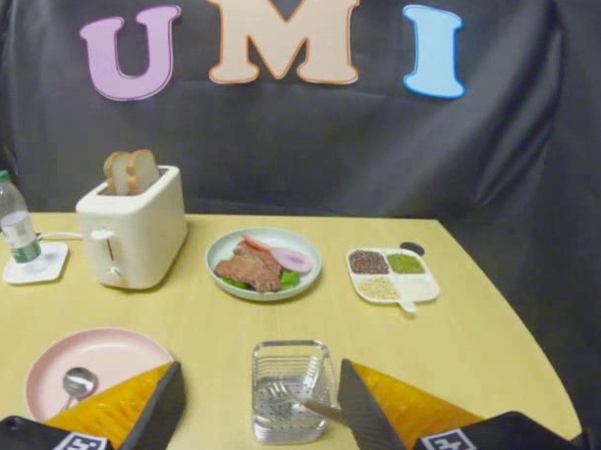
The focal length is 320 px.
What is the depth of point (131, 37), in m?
0.609
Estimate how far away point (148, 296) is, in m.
0.514
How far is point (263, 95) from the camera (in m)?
0.711
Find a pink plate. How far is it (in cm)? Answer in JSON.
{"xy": [119, 353], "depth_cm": 38.7}
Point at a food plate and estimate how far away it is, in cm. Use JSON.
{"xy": [267, 235], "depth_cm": 66.9}
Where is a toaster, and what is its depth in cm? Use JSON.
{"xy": [132, 225], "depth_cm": 44.6}
